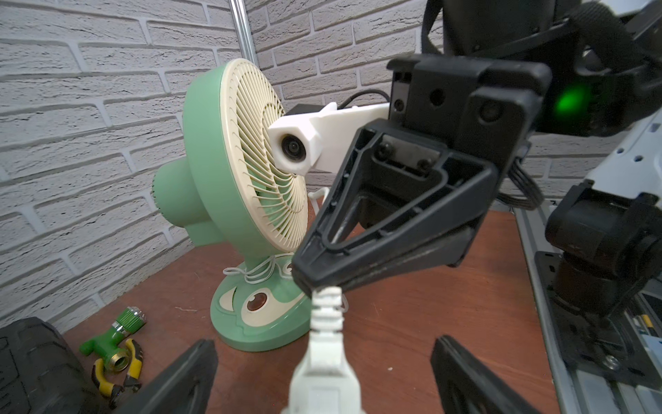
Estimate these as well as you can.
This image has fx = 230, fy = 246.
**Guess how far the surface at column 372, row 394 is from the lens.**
about 25.3 centimeters

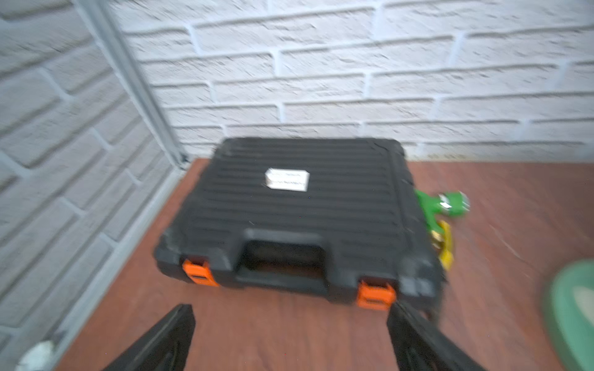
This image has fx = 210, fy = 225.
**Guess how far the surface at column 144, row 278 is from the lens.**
about 32.9 centimeters

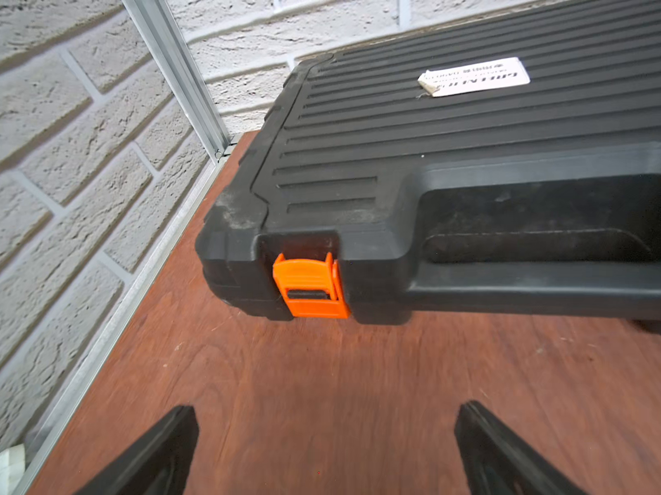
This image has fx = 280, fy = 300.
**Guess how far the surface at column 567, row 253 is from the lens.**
about 14.6 centimeters

